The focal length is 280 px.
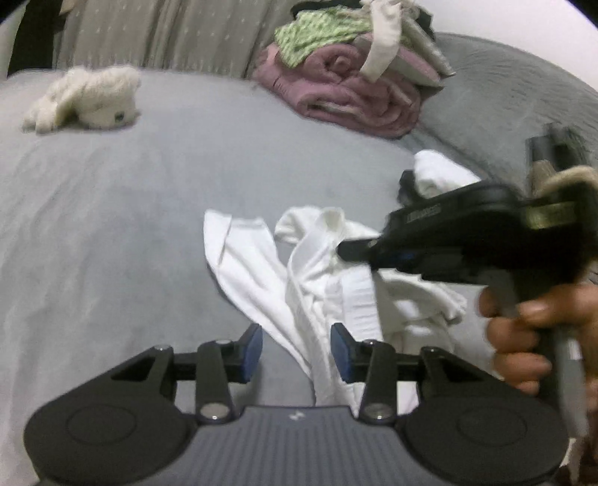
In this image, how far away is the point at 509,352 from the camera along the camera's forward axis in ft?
0.421

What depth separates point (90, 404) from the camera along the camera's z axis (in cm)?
5.2

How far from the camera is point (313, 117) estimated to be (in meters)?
0.801

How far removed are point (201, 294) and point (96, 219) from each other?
0.132 metres

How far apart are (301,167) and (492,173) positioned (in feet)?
2.134

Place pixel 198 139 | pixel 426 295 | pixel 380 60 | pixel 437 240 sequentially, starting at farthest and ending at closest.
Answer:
pixel 380 60 → pixel 198 139 → pixel 426 295 → pixel 437 240

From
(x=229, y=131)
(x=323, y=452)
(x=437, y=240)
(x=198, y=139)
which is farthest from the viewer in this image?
(x=229, y=131)

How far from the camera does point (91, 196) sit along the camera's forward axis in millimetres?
227

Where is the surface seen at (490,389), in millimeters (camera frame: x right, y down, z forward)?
(56, 37, 61)

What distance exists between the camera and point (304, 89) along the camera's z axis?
0.774 metres

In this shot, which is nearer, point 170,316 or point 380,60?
point 170,316

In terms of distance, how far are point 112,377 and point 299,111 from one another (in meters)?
0.889

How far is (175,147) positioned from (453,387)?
1.404 ft

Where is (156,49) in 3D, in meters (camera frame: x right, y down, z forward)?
(-1.028, -1.568, 1.405)

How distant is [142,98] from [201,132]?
0.291 m

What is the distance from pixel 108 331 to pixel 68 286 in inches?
2.08

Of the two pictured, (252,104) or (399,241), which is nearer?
(399,241)

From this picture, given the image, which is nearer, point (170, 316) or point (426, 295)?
point (170, 316)

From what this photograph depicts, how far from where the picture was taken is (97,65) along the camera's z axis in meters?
1.266

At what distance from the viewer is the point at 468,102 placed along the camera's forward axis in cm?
74.8

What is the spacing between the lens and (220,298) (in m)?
0.200

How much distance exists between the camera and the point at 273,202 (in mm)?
329

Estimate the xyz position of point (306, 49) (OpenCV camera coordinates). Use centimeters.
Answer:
(3.3, -71.3, 72.9)
